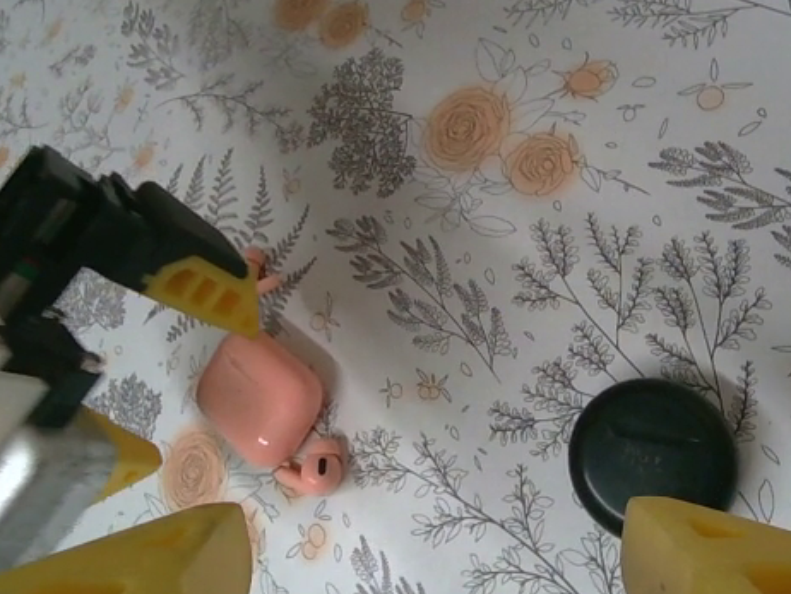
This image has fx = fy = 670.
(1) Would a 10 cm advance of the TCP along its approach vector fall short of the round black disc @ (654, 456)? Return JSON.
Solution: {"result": false}
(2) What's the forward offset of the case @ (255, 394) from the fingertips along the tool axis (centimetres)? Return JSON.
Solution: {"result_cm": 15.5}
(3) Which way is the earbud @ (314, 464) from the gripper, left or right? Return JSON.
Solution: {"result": "left"}
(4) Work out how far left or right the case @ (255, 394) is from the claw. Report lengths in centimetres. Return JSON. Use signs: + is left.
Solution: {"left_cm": 6.9}
